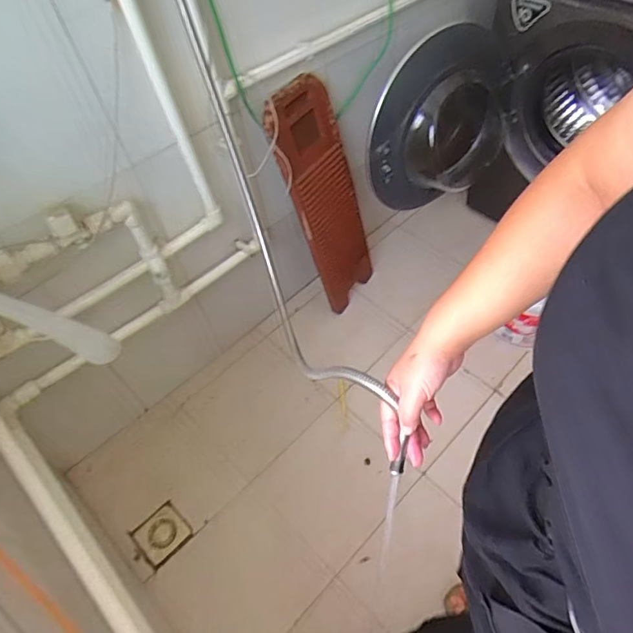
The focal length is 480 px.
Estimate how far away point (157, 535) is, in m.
1.129
